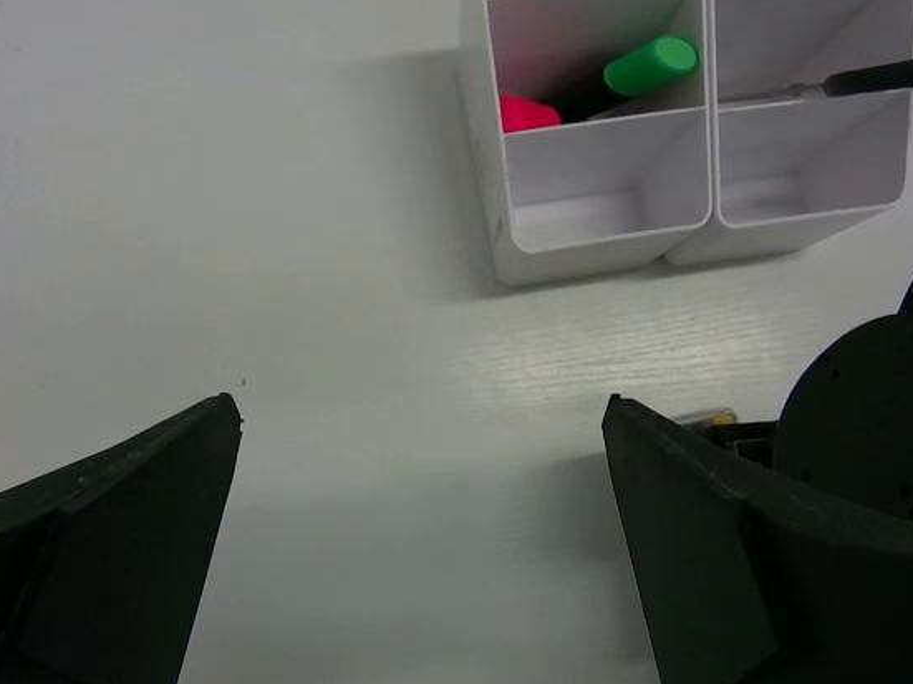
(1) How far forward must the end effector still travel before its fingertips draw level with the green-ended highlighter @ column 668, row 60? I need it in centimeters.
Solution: About 17.9 centimeters, forward only.
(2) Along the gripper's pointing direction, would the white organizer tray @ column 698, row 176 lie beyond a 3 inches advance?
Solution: yes
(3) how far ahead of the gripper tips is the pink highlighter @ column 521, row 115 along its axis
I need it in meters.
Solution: 0.183 meters forward.
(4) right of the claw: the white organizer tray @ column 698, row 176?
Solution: yes
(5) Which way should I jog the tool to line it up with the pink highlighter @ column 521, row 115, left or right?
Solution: Right, I think.
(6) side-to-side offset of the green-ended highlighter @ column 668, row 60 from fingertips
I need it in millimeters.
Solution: Around 101 millimeters to the right.
